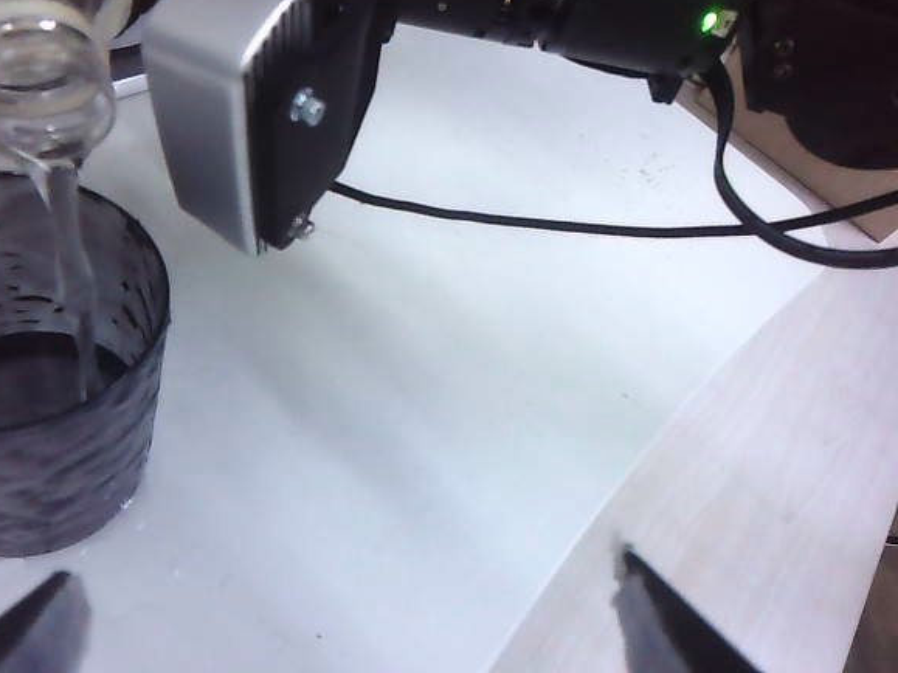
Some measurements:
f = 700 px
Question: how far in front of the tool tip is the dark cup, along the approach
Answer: 7.3 cm.

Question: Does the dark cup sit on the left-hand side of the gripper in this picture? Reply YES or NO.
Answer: YES

